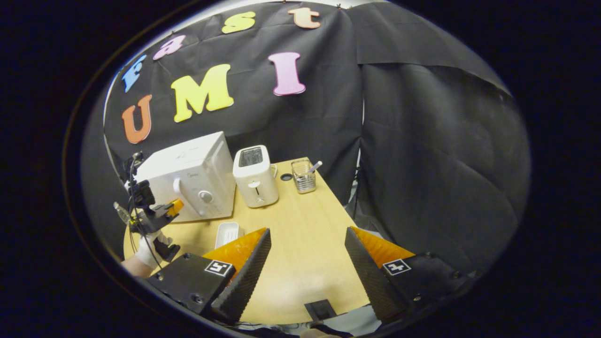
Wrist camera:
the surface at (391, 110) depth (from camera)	553 millimetres
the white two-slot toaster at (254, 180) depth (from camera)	445 millimetres
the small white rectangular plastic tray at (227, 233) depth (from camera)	385 millimetres
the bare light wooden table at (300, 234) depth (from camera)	403 millimetres
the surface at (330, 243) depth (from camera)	365 millimetres
